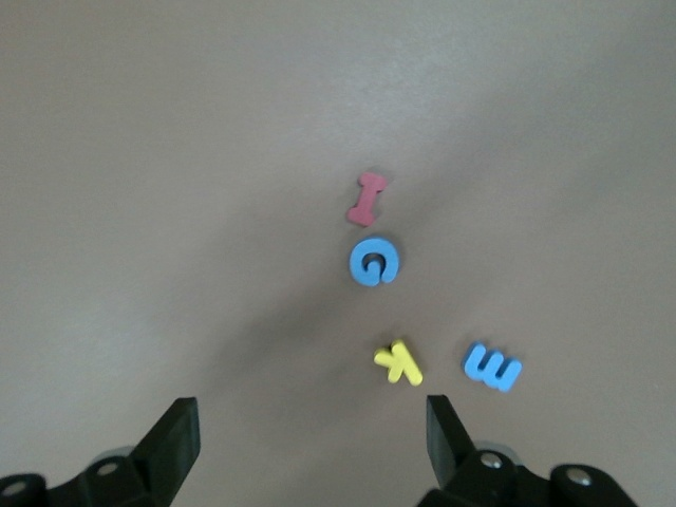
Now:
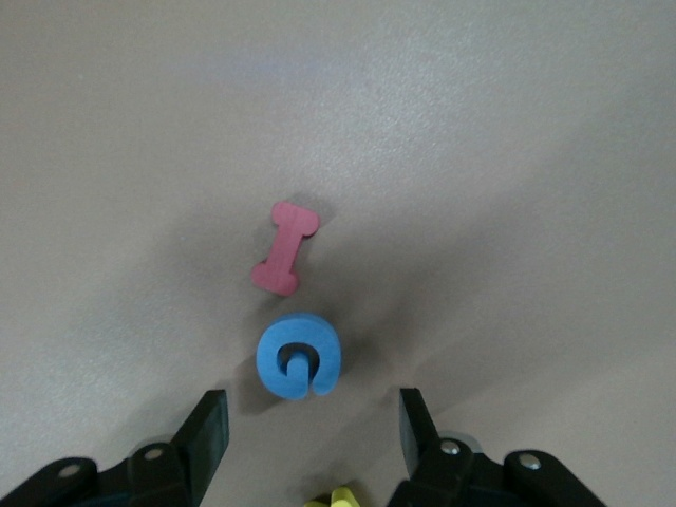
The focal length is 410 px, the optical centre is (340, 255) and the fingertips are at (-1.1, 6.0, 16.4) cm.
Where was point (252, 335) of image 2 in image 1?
[346, 249]
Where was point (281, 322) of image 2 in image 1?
[364, 241]
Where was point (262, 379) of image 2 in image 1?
[353, 273]
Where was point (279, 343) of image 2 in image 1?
[363, 253]
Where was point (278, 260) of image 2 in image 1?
[363, 205]
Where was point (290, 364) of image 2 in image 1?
[369, 266]
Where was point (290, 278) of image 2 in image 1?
[370, 215]
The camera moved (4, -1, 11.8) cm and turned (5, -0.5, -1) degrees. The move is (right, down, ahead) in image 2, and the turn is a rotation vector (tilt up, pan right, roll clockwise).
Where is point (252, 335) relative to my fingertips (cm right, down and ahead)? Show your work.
Match in image 1: (346, 249)
Lens distortion: small
Corrected for the turn = (346, 249) rotated by (-5, 0.5, 1) degrees = (349, 285)
Parallax in x = 349 − 252 = 97 px
Pixels from centre = 349 − 340 = 9 px
Depth = (focal length × move right − pixels from centre × move ahead) ÷ parallax = (410 × 4 − 9 × 11.8) ÷ 97 = (1640 − 106.2) ÷ 97 = 1533.8 ÷ 97 = 15.8 cm
Right of the camera = (x − centre x) × depth ÷ focal length = (252 − 340) × 15.8 ÷ 410 = -3.4 cm
Down from the camera = (y − centre y) × depth ÷ focal length = (335 − 255) × 15.8 ÷ 410 = 3.1 cm
Offset = (right, down, depth) − fingertips = (-3.4, 3.1, 15.8) − (-1.1, 6.0, 16.4) = (-2.3, -2.9, -0.6) cm
Between the fingers? no
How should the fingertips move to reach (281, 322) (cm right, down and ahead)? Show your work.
Match in image 1: (364, 241)
Lens distortion: small
Corrected for the turn = (364, 241) rotated by (-5, 0.5, 1) degrees = (368, 277)
Parallax in x = 368 − 281 = 87 px
Pixels from centre = 368 − 340 = 28 px
Depth = (focal length × move right − pixels from centre × move ahead) ÷ parallax = (410 × 4 − 28 × 11.8) ÷ 87 = (1640 − 330.4) ÷ 87 = 1309.6 ÷ 87 = 15.1 cm
Right of the camera = (x − centre x) × depth ÷ focal length = (281 − 340) × 15.1 ÷ 410 = -2.2 cm
Down from the camera = (y − centre y) × depth ÷ focal length = (322 − 255) × 15.1 ÷ 410 = 2.5 cm
Offset = (right, down, depth) − fingertips = (-2.2, 2.5, 15.1) − (-1.1, 6.0, 16.4) = (-1.1, -3.5, -1.3) cm
Between the fingers? no
